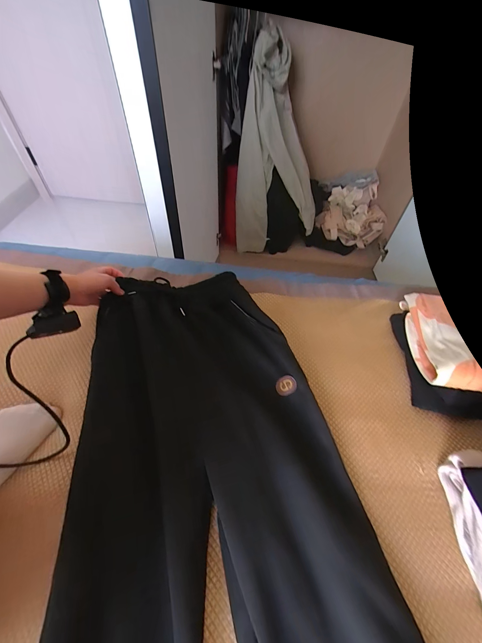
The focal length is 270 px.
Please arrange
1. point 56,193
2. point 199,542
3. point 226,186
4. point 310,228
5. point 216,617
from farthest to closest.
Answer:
point 56,193 → point 310,228 → point 226,186 → point 199,542 → point 216,617

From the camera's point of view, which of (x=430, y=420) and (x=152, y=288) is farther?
(x=152, y=288)

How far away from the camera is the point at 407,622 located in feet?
0.934

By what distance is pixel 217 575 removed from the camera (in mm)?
322

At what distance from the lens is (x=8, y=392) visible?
45.5 cm

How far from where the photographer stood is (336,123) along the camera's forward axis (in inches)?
51.22

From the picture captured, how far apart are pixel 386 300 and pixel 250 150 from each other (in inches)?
25.91

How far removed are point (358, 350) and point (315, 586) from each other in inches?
13.76

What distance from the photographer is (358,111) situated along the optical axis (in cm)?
125.0

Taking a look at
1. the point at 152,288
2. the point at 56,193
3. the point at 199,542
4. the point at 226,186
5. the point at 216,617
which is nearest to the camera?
the point at 216,617

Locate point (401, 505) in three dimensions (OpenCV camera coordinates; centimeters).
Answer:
(22.1, 25.3, 37.5)

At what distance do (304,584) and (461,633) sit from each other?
0.593 ft

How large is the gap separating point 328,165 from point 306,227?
0.484m

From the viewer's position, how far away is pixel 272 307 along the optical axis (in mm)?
568

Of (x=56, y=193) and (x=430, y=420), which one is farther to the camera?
(x=56, y=193)

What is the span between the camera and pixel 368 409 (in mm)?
453

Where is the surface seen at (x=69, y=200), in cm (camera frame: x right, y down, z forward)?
(-117.8, -83.1, 186.8)

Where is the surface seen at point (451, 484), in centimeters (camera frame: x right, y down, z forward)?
(29.4, 22.7, 38.0)

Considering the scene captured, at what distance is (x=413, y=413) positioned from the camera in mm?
452

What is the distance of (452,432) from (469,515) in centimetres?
12.6

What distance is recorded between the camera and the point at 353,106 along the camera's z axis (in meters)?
1.248

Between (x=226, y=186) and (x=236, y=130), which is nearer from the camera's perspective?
(x=236, y=130)

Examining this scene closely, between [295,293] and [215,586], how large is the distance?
49.4 cm
